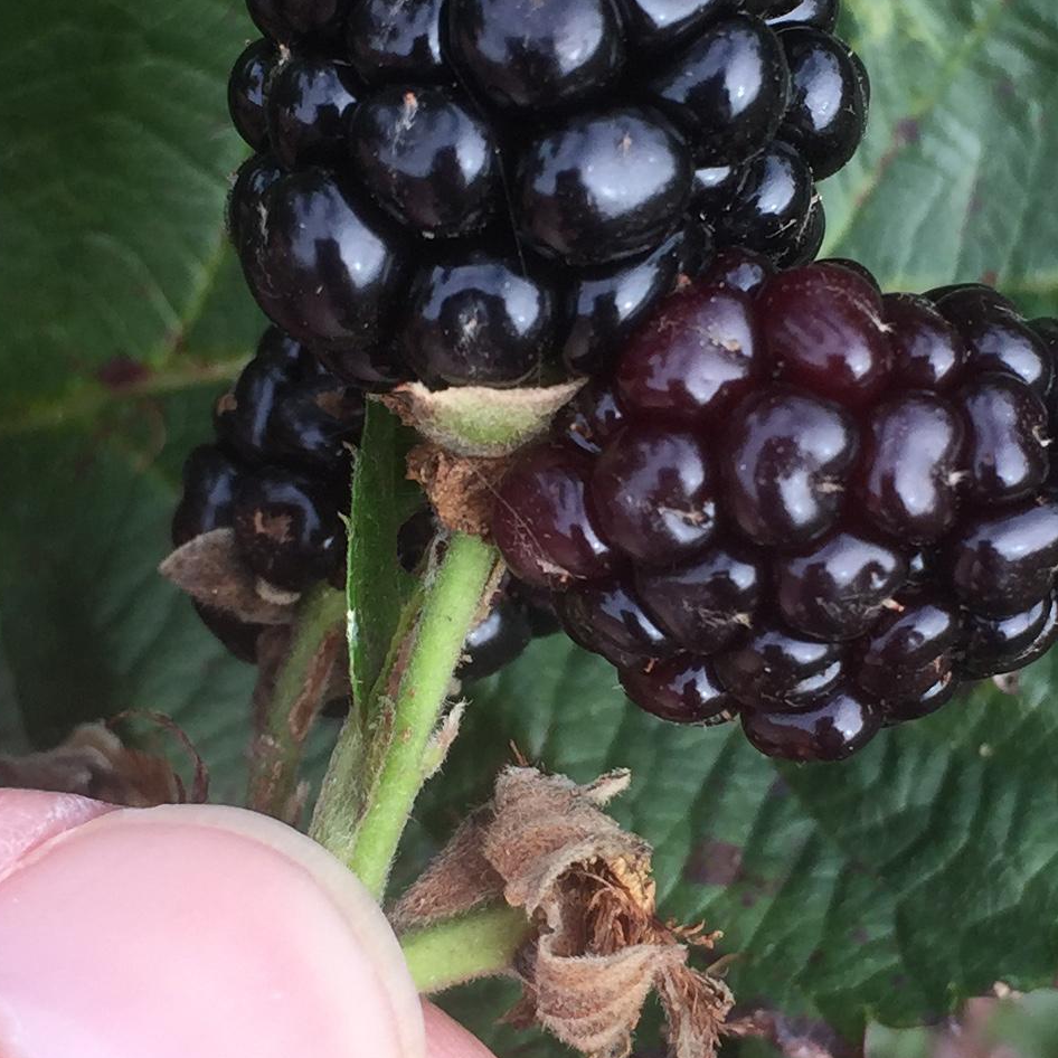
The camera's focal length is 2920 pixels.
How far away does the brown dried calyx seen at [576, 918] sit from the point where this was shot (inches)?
4.1 inches.

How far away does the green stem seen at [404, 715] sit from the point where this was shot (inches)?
4.0 inches.

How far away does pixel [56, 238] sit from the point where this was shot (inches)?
5.2 inches.

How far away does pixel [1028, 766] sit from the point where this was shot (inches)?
4.9 inches.

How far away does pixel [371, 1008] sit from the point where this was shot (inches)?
4.0 inches.

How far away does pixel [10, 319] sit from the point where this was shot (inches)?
5.2 inches.

